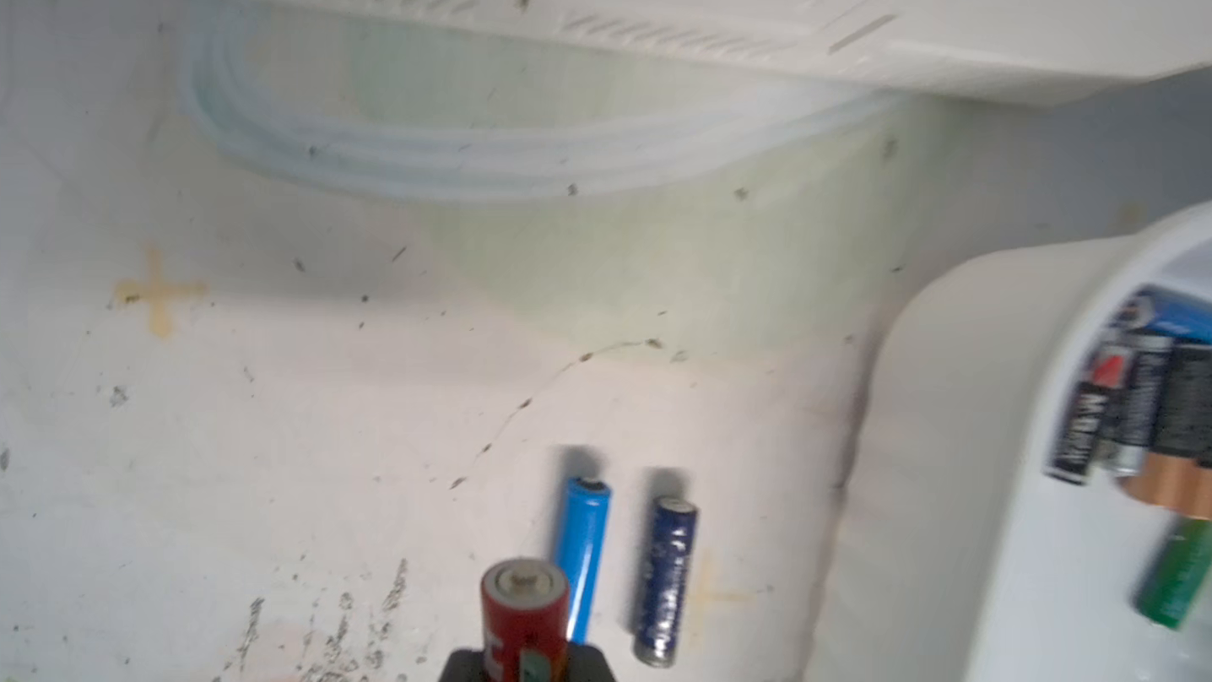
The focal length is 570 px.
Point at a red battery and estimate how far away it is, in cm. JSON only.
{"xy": [527, 587], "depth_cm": 8.2}
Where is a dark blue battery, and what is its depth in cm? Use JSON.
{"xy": [668, 565], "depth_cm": 17.0}
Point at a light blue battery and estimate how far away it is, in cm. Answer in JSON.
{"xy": [588, 495], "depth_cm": 16.4}
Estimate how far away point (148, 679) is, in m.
0.173
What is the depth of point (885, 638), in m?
0.149
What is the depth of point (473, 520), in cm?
17.4
